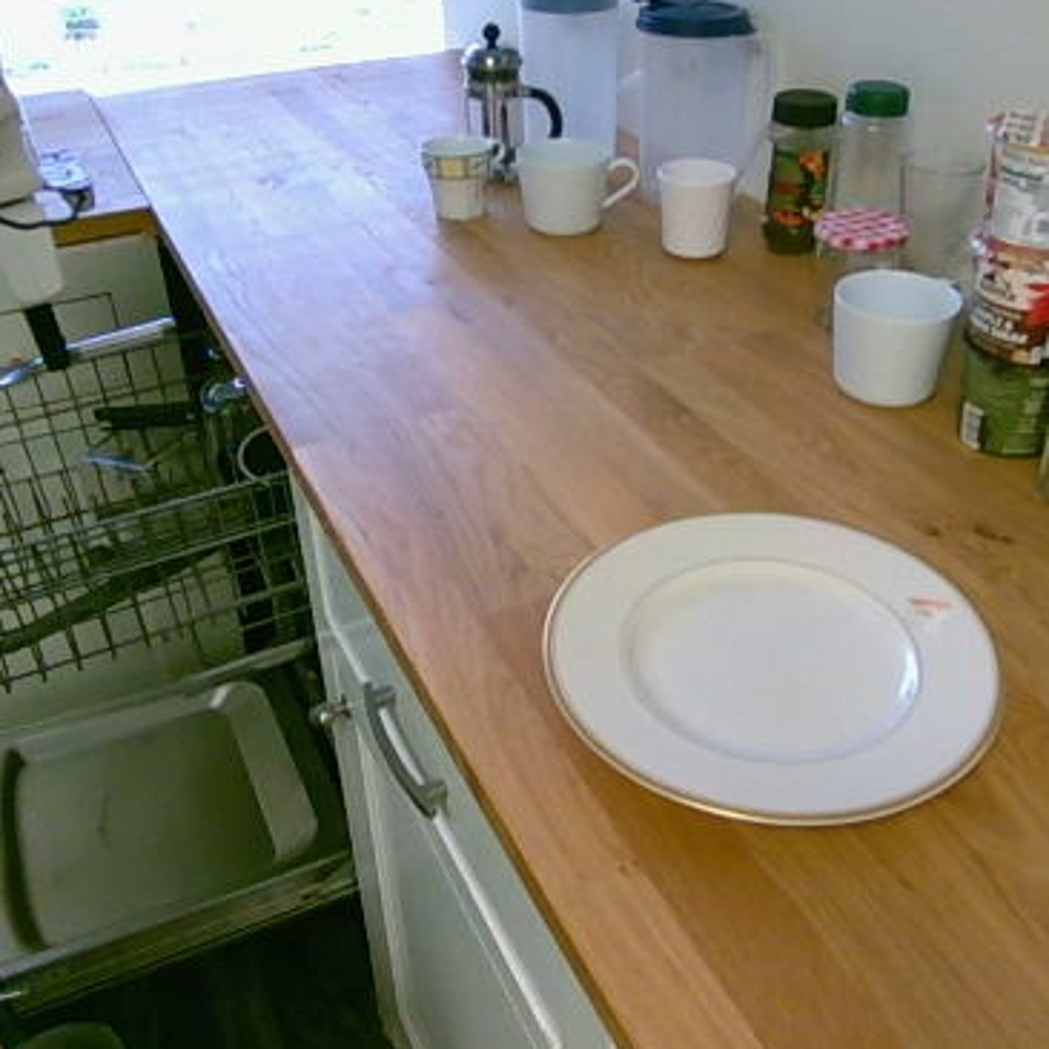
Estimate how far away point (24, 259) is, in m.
0.839
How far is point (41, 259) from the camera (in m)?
0.845
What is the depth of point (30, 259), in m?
0.841
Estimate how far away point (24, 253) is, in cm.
83.7
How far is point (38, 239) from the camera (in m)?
0.840
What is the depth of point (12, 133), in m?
0.853
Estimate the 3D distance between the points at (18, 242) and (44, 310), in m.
0.121
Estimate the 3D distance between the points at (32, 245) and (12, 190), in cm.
4.1
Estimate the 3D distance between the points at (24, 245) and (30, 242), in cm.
0.5
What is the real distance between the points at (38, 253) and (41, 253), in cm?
0.2
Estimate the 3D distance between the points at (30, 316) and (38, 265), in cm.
11.0
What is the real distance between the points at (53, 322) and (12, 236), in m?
0.136
